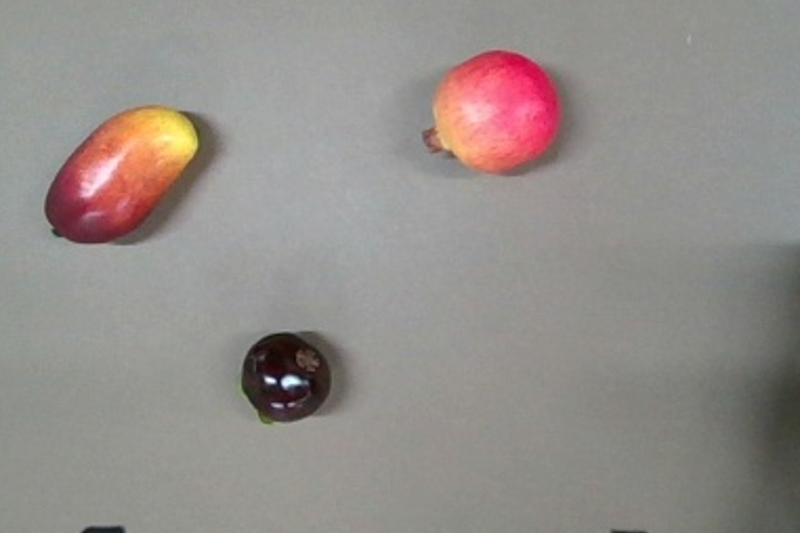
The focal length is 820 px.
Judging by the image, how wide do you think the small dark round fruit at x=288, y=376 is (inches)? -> 2.3
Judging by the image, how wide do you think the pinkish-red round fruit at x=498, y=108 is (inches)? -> 3.1
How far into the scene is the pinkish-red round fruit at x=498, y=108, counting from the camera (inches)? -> 19.1
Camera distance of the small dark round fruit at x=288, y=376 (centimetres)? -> 53.6
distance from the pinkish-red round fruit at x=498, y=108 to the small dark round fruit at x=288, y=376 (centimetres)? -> 22.0
